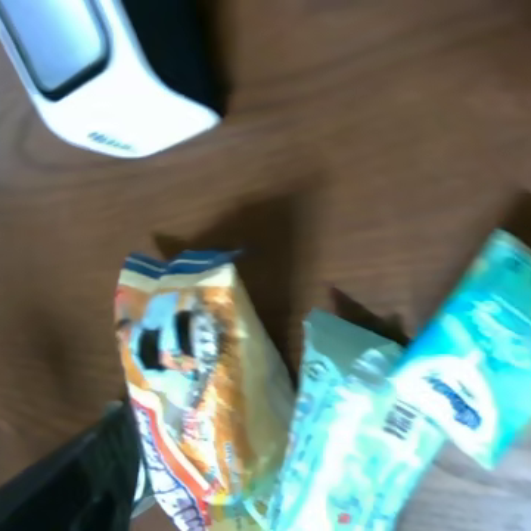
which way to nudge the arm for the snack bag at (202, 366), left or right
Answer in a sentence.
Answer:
The side of the gripper that the snack bag at (202, 366) is on is the left.
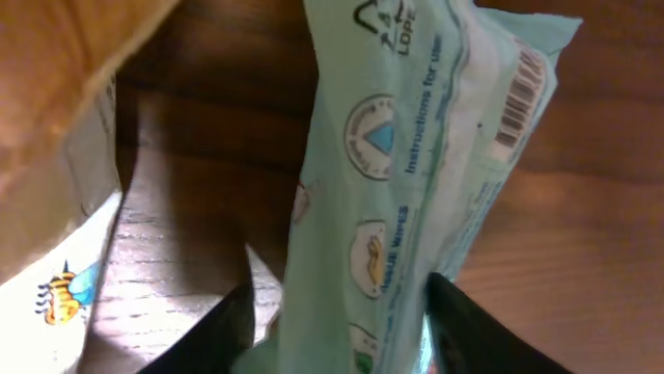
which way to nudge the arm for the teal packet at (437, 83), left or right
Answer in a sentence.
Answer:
The side of the gripper that the teal packet at (437, 83) is on is the right.
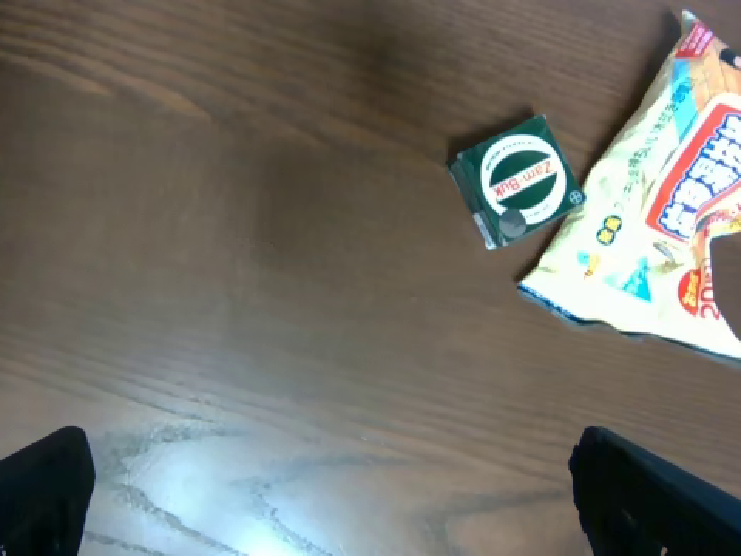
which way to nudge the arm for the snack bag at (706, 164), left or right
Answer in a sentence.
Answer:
The side of the gripper that the snack bag at (706, 164) is on is the right.
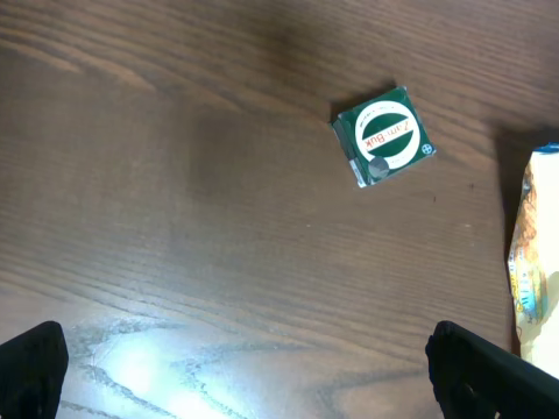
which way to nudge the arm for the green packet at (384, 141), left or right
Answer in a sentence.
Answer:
The side of the gripper that the green packet at (384, 141) is on is the right.
